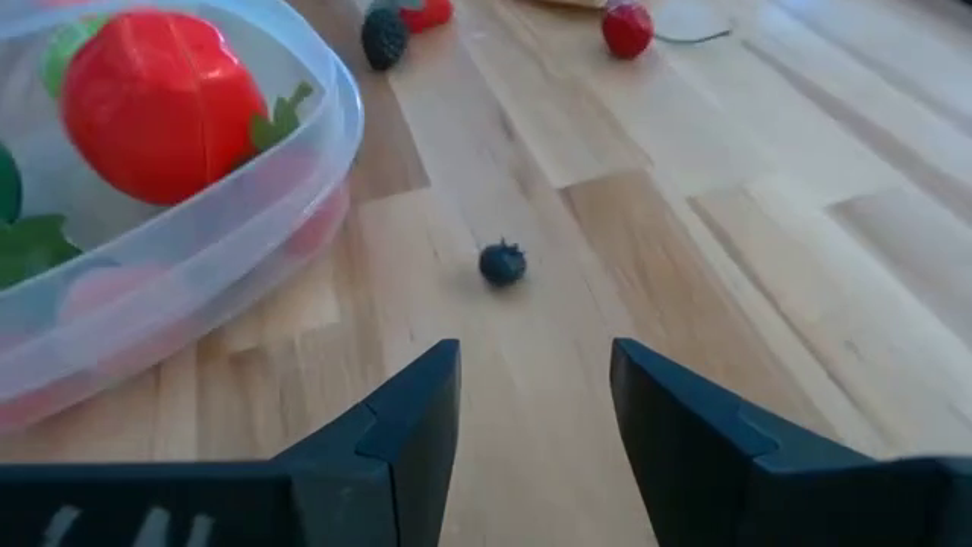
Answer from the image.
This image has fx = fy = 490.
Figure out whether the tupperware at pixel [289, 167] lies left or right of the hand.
left
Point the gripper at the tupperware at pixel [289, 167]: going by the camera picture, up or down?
up
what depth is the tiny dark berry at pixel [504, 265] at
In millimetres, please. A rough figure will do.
160
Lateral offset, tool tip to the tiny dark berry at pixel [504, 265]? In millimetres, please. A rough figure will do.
left 8
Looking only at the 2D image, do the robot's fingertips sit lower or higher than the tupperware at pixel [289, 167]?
lower
